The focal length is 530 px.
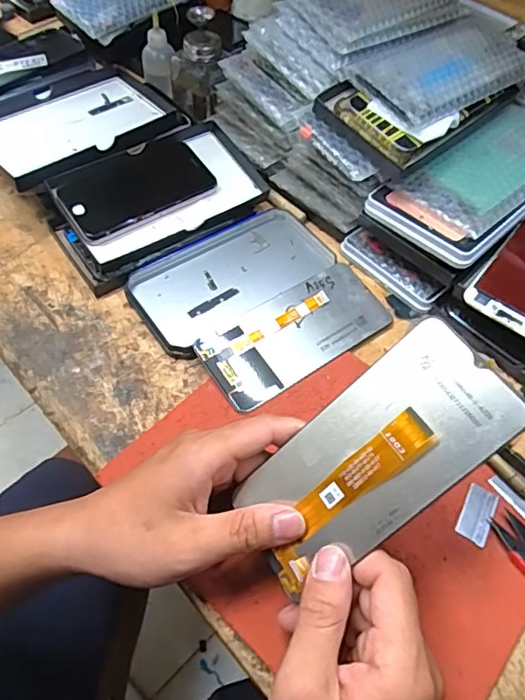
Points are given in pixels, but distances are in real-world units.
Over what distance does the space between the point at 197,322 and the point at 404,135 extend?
0.732 feet

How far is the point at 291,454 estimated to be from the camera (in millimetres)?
311

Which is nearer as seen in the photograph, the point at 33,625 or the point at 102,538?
the point at 102,538

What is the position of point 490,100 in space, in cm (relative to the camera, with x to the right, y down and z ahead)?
(19.3, -21.4, 44.8)

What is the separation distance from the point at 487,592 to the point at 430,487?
0.118 meters

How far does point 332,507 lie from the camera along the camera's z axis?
0.964ft

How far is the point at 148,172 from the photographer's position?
48.9 centimetres

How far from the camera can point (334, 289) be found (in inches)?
17.80

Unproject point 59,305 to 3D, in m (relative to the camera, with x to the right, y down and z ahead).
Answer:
(-0.170, -0.038, 0.439)

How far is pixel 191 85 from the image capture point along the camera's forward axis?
21.37 inches

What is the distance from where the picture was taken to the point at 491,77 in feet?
1.451

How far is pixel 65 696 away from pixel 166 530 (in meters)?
0.298

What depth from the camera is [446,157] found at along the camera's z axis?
1.468ft

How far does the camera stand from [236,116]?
1.679 feet

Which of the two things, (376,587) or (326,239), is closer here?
(376,587)

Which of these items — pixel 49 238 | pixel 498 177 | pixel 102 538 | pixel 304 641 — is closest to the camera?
pixel 304 641

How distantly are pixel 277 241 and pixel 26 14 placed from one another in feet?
1.604

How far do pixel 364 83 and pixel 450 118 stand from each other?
7.5 cm

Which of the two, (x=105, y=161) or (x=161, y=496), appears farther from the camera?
(x=105, y=161)

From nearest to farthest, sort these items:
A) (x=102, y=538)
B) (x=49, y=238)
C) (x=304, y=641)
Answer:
(x=304, y=641), (x=102, y=538), (x=49, y=238)

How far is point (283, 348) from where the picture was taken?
421mm

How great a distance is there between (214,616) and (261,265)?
28.3 centimetres

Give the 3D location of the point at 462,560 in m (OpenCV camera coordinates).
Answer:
(0.126, 0.132, 0.352)
